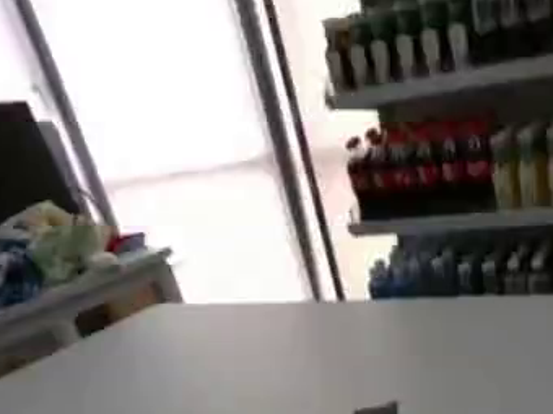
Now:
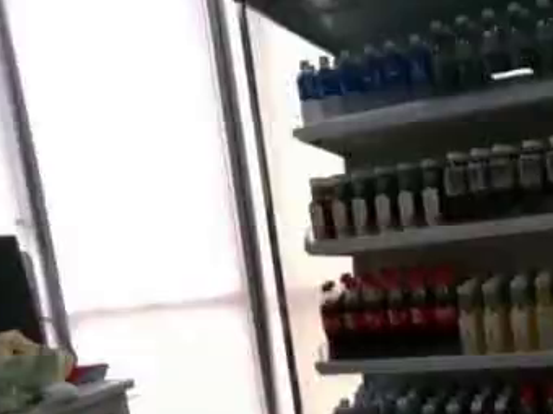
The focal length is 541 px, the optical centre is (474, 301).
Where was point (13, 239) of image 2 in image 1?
[25, 106]
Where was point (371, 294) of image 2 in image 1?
[399, 150]
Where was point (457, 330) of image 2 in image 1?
[491, 185]
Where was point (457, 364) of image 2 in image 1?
[492, 222]
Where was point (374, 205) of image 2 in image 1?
[396, 47]
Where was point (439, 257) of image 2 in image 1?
[470, 106]
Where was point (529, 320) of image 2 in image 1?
out of view
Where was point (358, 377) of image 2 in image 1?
[392, 237]
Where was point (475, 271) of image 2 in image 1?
[510, 120]
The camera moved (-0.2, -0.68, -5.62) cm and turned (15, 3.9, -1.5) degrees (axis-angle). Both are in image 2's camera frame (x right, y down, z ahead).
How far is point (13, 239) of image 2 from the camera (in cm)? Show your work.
Same point in image 1: (25, 106)
Lens distortion: too large to triangulate
Depth by eye ≈ 147.4 cm
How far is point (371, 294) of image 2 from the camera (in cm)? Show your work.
Same point in image 1: (399, 150)
Lens distortion: small
With the camera's turn undone = (399, 150) rotated by (-15, -3.9, 1.5) degrees = (366, 292)
Parallax in x = 366 − 371 = -5 px, too small to triangulate
Depth by eye ≈ 158.1 cm
